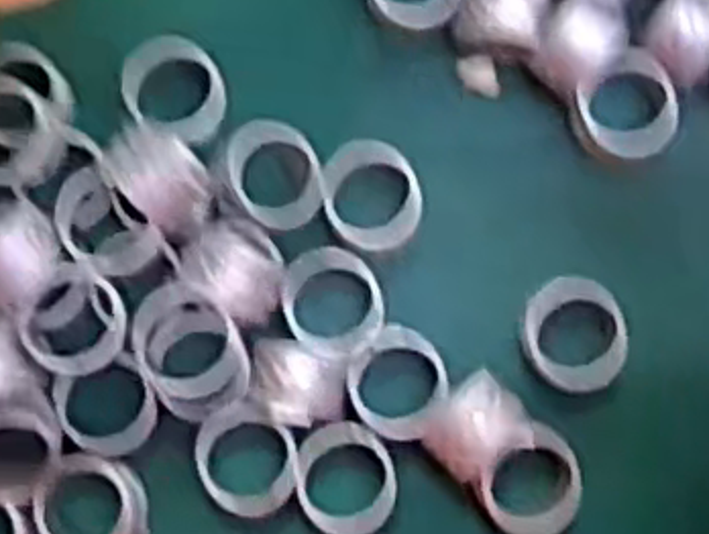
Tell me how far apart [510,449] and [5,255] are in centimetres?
14.5

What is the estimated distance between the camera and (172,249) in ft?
1.164

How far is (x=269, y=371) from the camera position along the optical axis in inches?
14.00

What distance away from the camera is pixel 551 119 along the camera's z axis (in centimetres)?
38.7

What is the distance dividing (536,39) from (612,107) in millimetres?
29

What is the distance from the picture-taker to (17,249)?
1.127 feet

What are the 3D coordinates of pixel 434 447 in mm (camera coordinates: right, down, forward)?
(22, 49, 360)

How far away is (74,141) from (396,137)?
9.5cm

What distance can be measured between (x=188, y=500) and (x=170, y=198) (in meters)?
0.087

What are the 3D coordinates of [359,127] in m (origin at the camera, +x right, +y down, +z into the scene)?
(0.002, -0.042, 0.389)

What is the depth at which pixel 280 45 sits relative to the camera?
39.1 cm

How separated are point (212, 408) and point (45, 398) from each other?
0.150ft

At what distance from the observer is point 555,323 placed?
0.363 m

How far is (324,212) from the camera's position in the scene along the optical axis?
36.5 centimetres

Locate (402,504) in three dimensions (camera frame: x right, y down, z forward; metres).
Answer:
(0.013, 0.067, 0.371)

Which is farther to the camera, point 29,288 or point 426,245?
point 426,245

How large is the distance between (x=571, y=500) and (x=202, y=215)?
0.421ft

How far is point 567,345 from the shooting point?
14.31 inches

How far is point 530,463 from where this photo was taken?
36.1 cm
